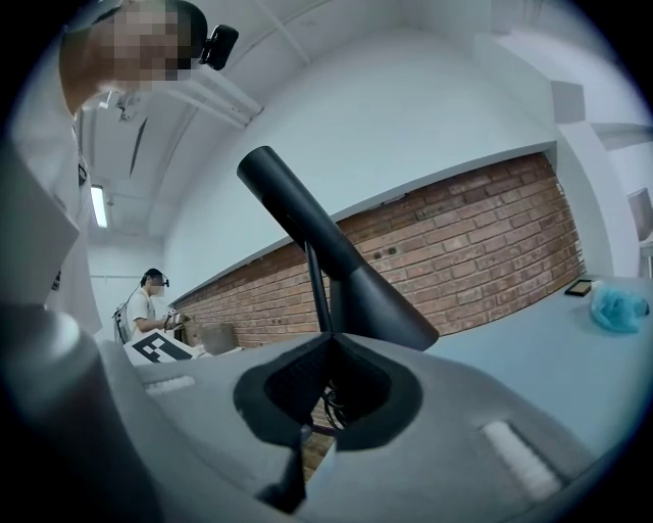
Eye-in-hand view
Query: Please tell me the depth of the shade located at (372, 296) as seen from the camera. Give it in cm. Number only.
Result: 14.1
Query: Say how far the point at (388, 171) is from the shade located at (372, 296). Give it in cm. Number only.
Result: 62.0
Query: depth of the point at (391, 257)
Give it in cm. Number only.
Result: 67.8
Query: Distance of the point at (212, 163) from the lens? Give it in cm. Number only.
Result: 136.6
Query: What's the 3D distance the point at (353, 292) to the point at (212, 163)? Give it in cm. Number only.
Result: 215.4
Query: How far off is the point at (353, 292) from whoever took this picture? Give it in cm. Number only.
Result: 14.4
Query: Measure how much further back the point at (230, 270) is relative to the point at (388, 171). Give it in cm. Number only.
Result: 54.6
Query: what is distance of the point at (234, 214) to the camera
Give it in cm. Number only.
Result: 104.3
